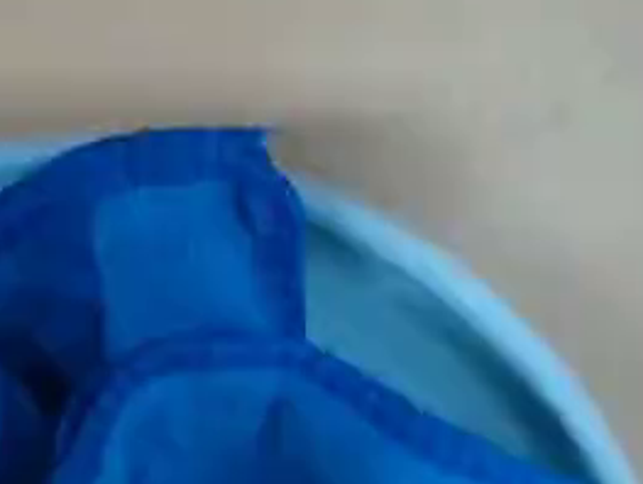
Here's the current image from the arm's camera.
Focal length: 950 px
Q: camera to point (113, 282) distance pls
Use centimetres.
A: 13.1 centimetres
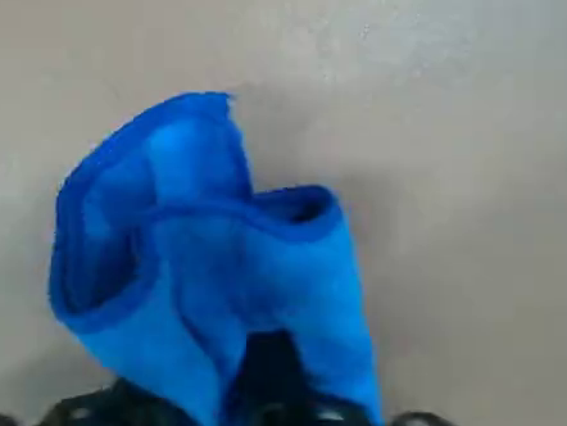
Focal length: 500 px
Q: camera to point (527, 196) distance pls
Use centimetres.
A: 16.6 centimetres
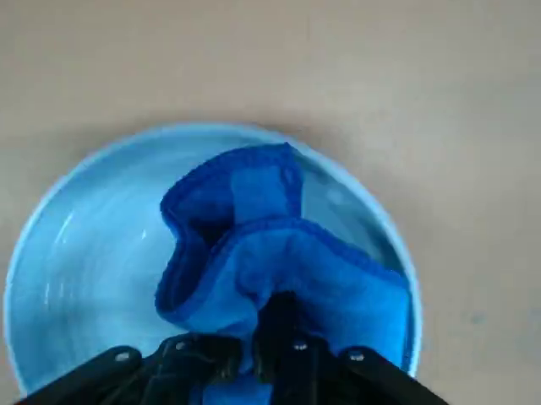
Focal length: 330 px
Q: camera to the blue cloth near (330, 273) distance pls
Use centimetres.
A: 12.5 centimetres
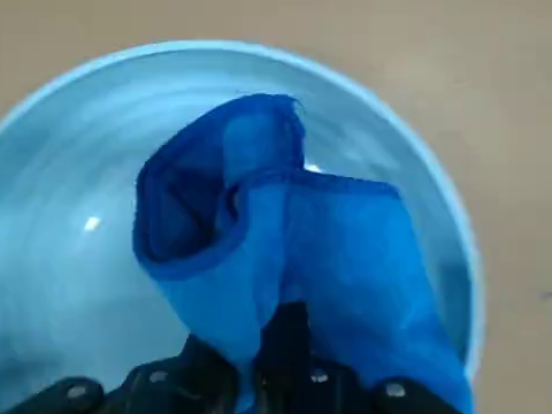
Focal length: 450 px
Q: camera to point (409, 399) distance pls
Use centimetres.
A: 9.0 centimetres
